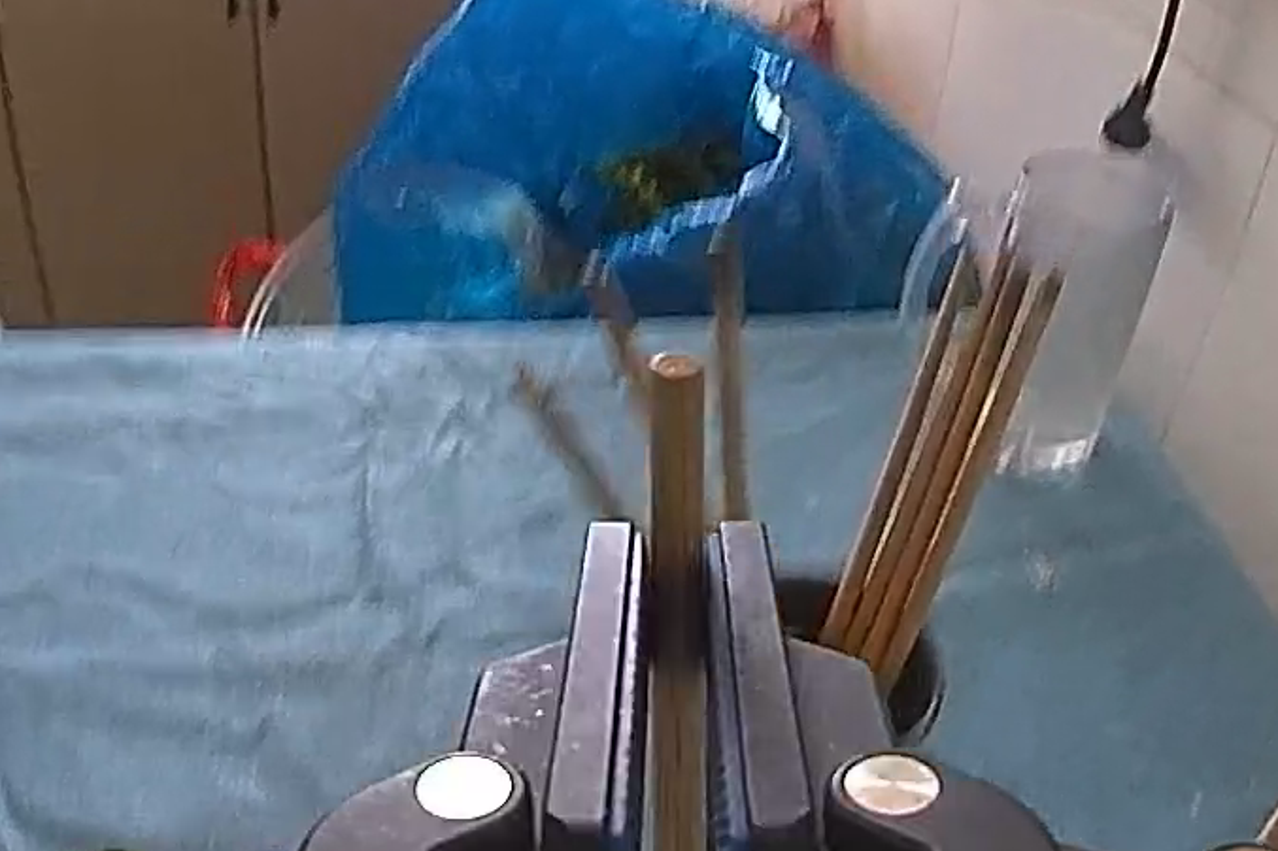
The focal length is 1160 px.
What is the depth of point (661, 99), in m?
0.899
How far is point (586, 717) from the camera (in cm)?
8.8
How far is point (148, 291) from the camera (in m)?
1.589
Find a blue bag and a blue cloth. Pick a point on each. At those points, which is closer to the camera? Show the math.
Blue bag: pixel (474, 200), depth ≈ 84.0 cm
Blue cloth: pixel (159, 593), depth ≈ 45.0 cm
Compare the depths: 45.0 < 84.0
Answer: blue cloth
